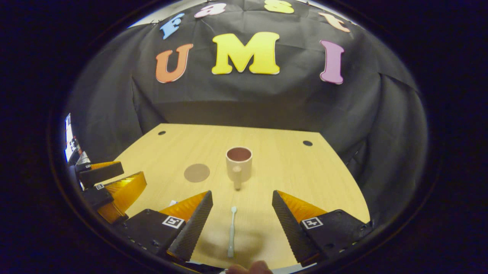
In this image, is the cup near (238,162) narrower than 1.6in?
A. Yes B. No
B

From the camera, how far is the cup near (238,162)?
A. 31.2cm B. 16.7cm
A

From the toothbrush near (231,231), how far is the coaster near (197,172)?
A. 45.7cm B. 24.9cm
B

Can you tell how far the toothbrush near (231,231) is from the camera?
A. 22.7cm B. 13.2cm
A

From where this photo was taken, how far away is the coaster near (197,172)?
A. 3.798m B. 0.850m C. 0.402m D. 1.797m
C

